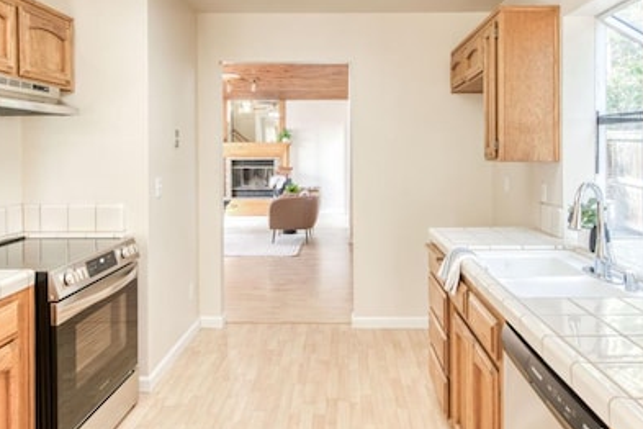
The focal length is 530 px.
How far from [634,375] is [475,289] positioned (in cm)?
102

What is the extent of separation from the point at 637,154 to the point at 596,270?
0.74 meters

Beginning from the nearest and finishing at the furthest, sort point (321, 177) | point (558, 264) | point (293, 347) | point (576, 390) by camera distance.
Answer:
point (576, 390) → point (558, 264) → point (293, 347) → point (321, 177)

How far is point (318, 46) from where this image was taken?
13.5 feet

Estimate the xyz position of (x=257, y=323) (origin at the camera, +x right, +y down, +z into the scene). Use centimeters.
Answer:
(-53, 89, 445)

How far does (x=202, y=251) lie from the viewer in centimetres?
426

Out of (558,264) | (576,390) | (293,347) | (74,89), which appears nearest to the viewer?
(576,390)

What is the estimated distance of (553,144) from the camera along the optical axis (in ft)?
9.27

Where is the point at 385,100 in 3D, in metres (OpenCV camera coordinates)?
(0.51, -0.91, 4.16)

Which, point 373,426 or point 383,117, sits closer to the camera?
point 373,426

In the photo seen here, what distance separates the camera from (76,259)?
94.4 inches

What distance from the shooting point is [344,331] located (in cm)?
426

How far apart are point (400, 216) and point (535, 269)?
179 cm

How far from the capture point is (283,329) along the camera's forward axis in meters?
4.30

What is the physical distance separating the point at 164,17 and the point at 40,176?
4.08ft

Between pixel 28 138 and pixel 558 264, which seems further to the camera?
pixel 28 138

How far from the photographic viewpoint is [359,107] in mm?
4155

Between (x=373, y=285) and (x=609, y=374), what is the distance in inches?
124

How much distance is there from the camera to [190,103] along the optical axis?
156 inches

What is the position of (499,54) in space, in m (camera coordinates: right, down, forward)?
(0.95, -0.86, 2.79)

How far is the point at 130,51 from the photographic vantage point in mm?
3003

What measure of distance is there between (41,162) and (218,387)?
5.51 ft
